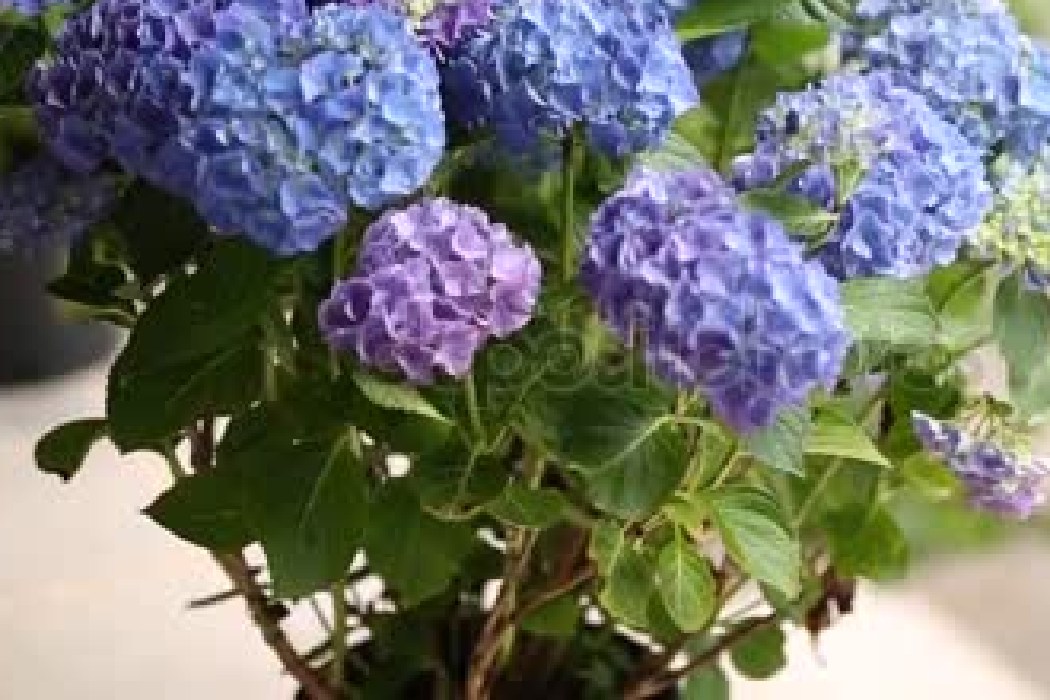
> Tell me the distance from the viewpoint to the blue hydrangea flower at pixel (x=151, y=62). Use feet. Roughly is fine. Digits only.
5
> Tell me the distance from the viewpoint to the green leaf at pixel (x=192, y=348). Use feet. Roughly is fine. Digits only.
5
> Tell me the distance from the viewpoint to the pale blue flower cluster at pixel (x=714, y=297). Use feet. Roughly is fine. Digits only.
5
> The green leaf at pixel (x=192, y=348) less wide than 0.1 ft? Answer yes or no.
No
